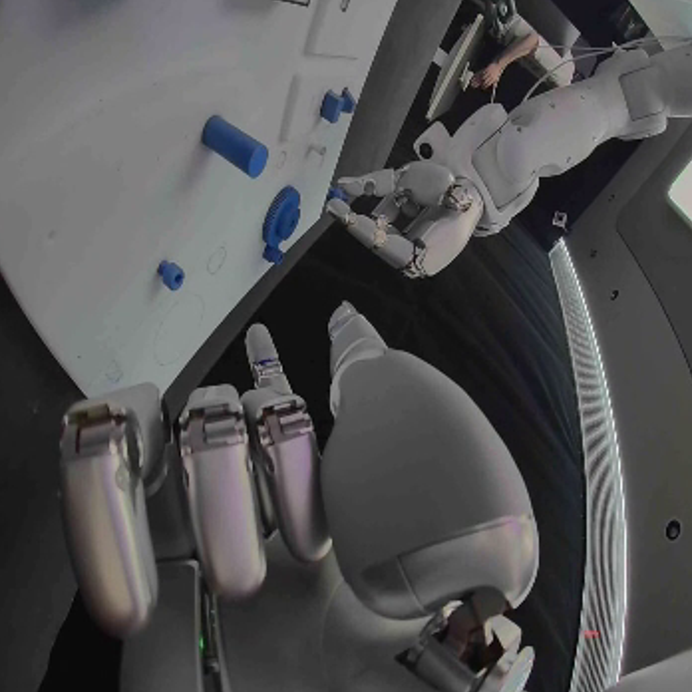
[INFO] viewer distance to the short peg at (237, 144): 4.7 inches
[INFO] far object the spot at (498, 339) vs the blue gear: the spot at (498, 339)
